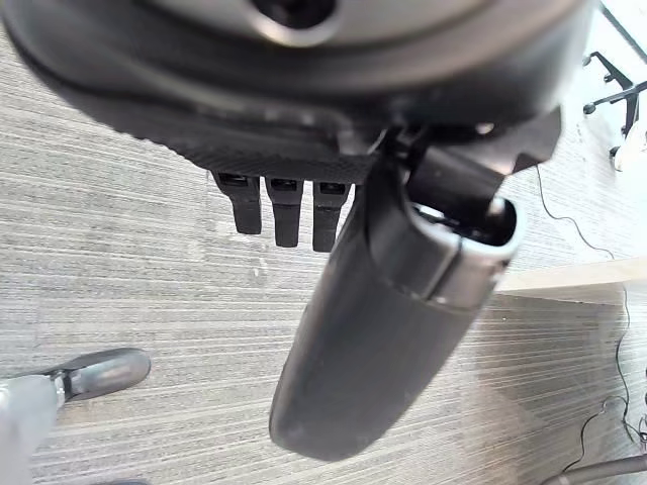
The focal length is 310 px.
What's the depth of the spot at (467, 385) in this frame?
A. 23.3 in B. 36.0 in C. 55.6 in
B. 36.0 in
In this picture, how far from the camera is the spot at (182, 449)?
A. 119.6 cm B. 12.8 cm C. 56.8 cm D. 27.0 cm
C. 56.8 cm
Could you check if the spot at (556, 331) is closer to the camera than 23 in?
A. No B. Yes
A. No
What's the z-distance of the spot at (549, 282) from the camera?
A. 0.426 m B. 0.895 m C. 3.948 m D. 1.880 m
B. 0.895 m
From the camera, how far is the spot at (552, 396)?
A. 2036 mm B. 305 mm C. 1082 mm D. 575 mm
C. 1082 mm
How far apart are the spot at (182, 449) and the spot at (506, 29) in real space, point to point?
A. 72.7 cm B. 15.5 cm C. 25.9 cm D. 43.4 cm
A. 72.7 cm
